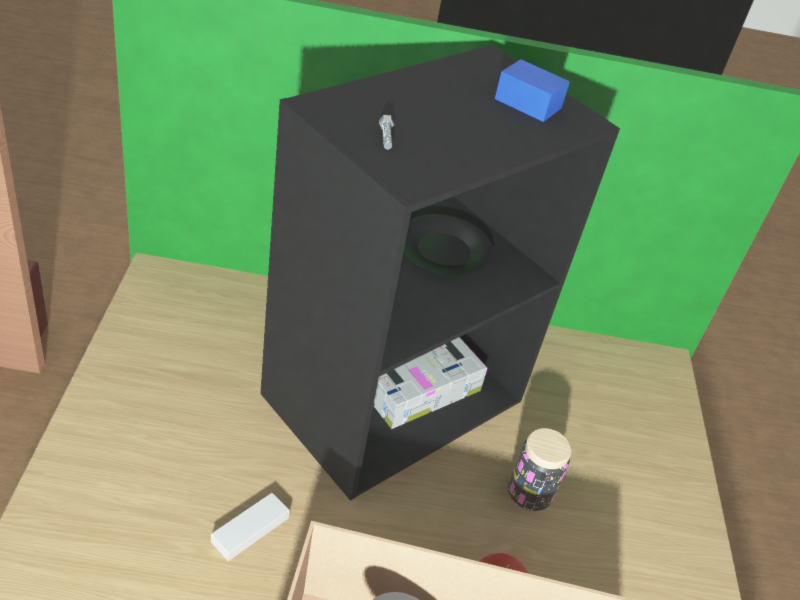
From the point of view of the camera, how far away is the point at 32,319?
2.403m

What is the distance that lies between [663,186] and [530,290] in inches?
13.05

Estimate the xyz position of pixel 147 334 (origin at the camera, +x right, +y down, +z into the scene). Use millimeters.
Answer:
(-435, 59, 1535)

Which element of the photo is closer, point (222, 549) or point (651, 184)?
point (222, 549)

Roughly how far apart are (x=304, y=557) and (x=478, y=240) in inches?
22.02

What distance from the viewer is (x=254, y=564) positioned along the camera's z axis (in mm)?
1245

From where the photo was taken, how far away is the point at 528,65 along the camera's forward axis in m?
1.188

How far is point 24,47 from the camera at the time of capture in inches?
150.65

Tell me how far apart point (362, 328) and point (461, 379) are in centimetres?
37.8

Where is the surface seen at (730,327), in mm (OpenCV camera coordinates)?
(1166, 97, 3143)

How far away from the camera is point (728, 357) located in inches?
119.05

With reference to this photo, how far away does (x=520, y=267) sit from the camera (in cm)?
137.0

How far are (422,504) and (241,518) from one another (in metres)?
0.276

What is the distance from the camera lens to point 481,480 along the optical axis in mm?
1411

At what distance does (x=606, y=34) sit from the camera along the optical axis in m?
2.385

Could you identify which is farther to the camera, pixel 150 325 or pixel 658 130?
pixel 150 325

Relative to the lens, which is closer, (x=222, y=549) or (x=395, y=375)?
(x=222, y=549)

